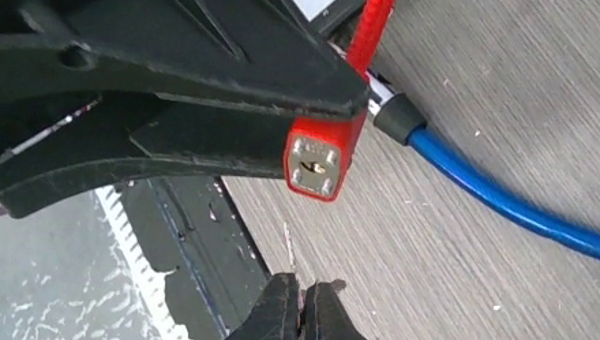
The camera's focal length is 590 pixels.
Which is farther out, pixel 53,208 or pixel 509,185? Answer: pixel 53,208
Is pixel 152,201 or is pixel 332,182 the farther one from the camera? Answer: pixel 152,201
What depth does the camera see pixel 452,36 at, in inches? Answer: 13.0 in
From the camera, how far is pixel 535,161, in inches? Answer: 11.9 in
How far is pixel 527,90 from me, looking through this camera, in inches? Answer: 12.0 in
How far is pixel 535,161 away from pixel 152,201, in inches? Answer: 11.9 in
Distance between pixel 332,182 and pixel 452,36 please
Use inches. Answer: 7.0 in
